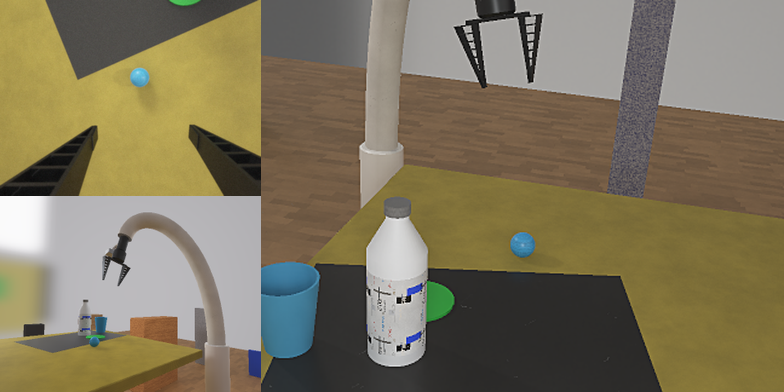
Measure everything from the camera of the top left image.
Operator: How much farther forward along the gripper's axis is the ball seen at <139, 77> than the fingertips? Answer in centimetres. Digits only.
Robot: 23.1
